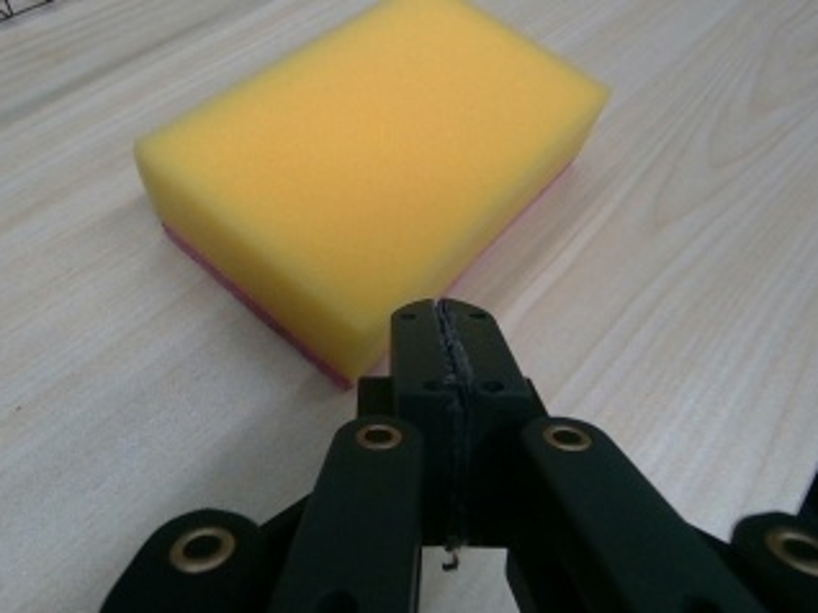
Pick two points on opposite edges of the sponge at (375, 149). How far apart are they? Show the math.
True size ≈ 7.0 cm
Endpoints: (283, 59), (480, 252)
Size in pixels = √((480 - 283)² + (252 - 59)²) = 276 px
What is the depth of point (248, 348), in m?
0.136
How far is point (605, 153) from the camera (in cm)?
18.7
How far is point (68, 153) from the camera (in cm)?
15.7
